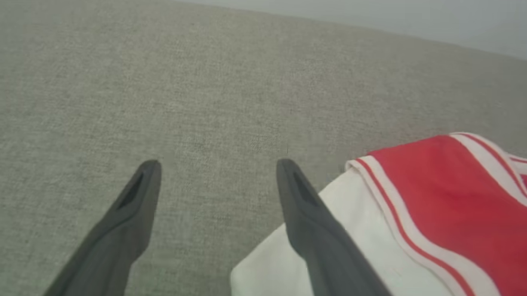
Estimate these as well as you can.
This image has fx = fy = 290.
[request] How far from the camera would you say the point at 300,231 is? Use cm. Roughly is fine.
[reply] From the lens, the point at 300,231 is about 8 centimeters away.
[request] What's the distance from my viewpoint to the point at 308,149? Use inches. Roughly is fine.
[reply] The point at 308,149 sits 8 inches from the camera.
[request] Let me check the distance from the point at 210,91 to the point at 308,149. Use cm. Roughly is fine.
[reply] The segment joining the point at 210,91 and the point at 308,149 has a length of 8 centimeters.
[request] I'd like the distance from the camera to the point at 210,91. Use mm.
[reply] The z-distance from the camera to the point at 210,91 is 216 millimeters.
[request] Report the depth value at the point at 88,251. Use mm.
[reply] Relative to the camera, the point at 88,251 sits at a depth of 63 millimeters.
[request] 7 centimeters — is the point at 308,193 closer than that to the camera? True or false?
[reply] False
